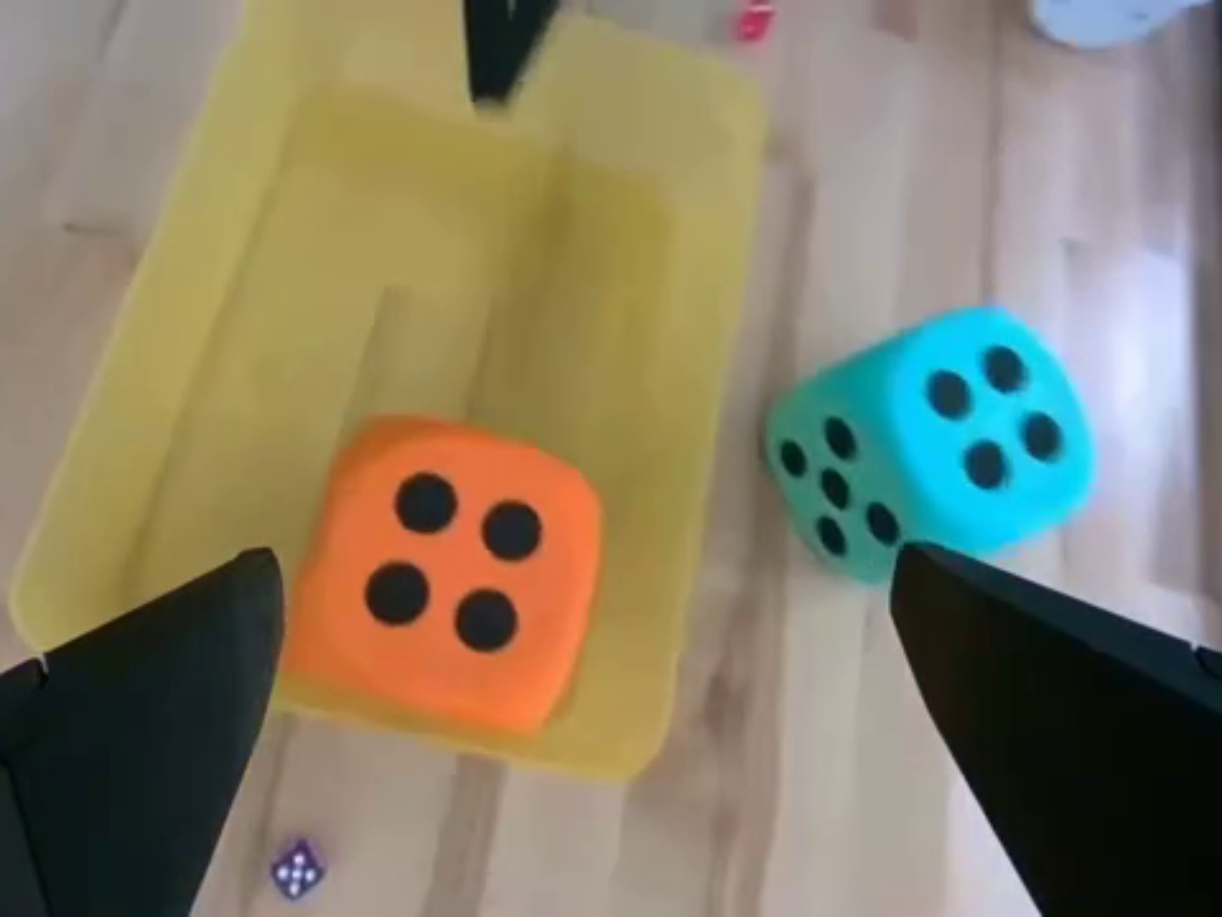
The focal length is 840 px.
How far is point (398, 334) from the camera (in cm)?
32.7
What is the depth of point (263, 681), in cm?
9.9
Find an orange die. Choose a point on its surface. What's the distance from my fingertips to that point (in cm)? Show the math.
Where the fingertips would meet: pixel (606, 600), depth ≈ 10.9 cm
Orange die: pixel (444, 589), depth ≈ 22.6 cm
Ahead = object depth - fingertip depth = 22.6 - 10.9 = 11.7 cm
Right of the fingertips ≈ -3.3 cm
Down from the fingertips ≈ 1.7 cm
Total distance = sqrt(ahead^2 + right^2 + down^2) = sqrt(11.7^2 + (-3.3)^2 + 1.7^2) = 12.3 cm
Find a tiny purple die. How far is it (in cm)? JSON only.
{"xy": [296, 867], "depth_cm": 27.1}
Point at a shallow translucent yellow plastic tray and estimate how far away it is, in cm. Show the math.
Position in the image: (431, 258)
Edge pixels: (131, 292), (714, 426)
Size in the image = sqrt((714 - 131)^2 + (426 - 292)^2) = 598 px
Real size ≈ 22.1 cm
Distance from the camera = focal length * real size / size in the image = 840 * 22.1 / 598 = 31.0 cm
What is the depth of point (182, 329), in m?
0.299
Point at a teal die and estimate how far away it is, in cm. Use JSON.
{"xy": [930, 441], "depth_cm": 27.0}
